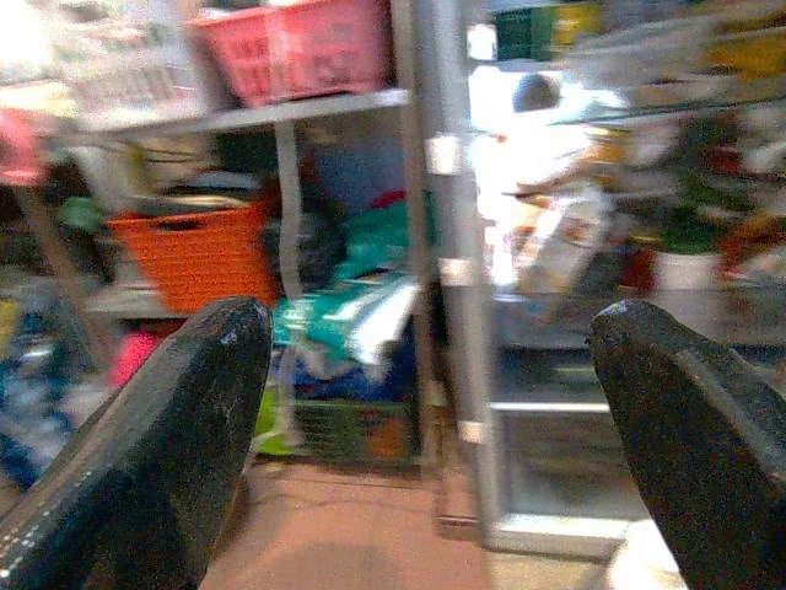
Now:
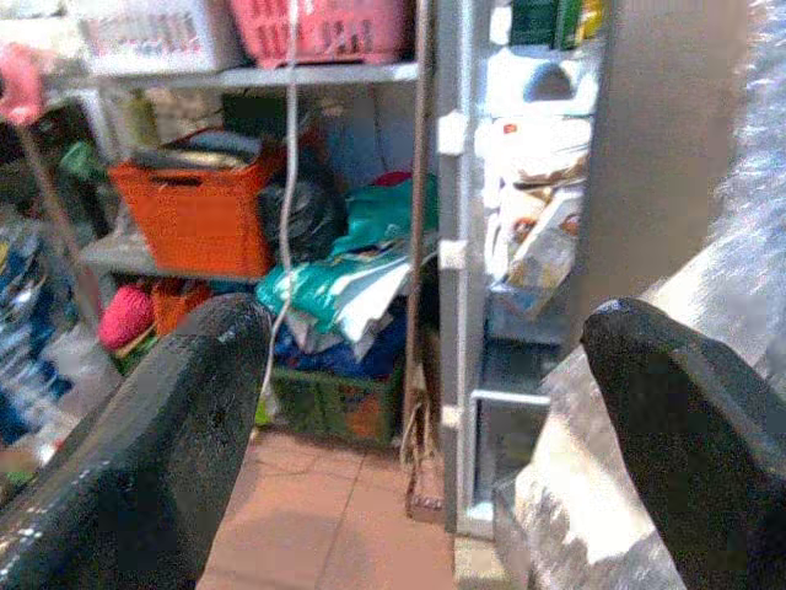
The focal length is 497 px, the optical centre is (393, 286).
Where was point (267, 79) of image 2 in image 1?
[255, 117]
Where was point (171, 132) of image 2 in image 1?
[167, 178]
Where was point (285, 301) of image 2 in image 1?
[295, 332]
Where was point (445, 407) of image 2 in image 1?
[465, 422]
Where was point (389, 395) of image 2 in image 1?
[408, 414]
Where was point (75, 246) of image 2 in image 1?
[81, 297]
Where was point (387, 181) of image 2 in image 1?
[383, 204]
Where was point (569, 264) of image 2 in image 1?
[576, 268]
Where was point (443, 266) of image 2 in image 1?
[448, 282]
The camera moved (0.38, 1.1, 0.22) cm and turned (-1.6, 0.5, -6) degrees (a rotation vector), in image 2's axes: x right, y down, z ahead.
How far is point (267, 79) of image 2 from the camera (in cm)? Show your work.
Same point in image 1: (255, 117)
Lens distortion: small
Without the rotation = (255, 117) rotated by (1.6, -0.5, 6) degrees = (268, 87)
Shift in y = 87 − 79 = 8 px, too small to triangulate
Estimated depth ≈ 70.1 cm
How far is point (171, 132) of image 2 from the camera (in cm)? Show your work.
Same point in image 1: (167, 178)
Lens distortion: small
Without the rotation = (167, 178) rotated by (1.6, -0.5, 6) degrees = (174, 139)
Shift in y = 139 − 132 = 7 px, too small to triangulate
Estimated depth ≈ 114.4 cm
